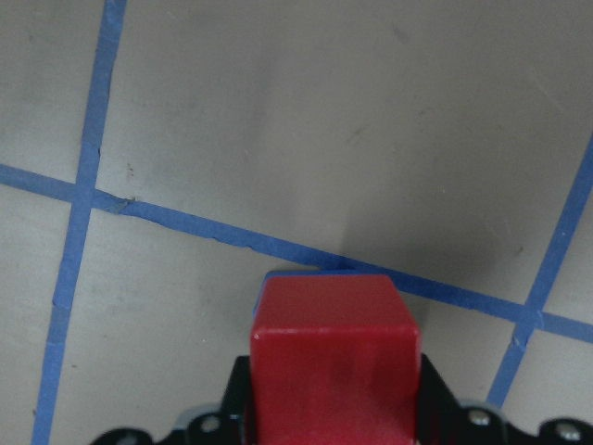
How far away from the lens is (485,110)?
0.670 feet

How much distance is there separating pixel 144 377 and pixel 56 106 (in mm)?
147

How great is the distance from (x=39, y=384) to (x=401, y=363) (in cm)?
20.7

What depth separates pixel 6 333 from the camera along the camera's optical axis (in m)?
0.23

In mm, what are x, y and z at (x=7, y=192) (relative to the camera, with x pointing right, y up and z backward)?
(-147, 15, -216)

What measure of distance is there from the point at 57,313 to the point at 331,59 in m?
0.19

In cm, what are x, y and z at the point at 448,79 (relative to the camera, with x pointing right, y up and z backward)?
(7.0, 6.7, -20.2)

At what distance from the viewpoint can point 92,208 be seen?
8.55 inches

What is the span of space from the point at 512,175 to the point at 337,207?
0.09 m

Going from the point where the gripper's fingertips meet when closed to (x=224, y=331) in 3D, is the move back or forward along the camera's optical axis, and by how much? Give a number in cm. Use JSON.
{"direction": "forward", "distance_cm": 6.9}

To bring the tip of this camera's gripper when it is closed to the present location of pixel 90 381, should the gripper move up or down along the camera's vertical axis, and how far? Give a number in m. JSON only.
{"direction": "down", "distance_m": 0.030}

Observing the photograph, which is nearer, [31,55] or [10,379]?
[31,55]

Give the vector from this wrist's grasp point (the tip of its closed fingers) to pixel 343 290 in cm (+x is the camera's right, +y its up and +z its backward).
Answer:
(0.6, 3.1, -1.1)

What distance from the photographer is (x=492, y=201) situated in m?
0.21

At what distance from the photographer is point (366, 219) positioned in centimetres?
21.5

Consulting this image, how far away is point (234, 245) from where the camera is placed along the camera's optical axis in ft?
0.72

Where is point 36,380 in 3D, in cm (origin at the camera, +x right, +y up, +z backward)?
(-14.5, -8.7, -23.7)

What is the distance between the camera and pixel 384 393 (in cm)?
14.2

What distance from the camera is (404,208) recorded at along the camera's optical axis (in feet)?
0.70

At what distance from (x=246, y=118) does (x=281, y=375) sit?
0.400 feet

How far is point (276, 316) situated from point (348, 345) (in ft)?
0.09

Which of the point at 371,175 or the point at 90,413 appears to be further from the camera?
the point at 90,413

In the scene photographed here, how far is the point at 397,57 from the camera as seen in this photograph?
0.20m

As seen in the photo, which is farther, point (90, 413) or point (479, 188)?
point (90, 413)

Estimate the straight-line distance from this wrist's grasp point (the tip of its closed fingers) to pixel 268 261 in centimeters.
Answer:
7.6
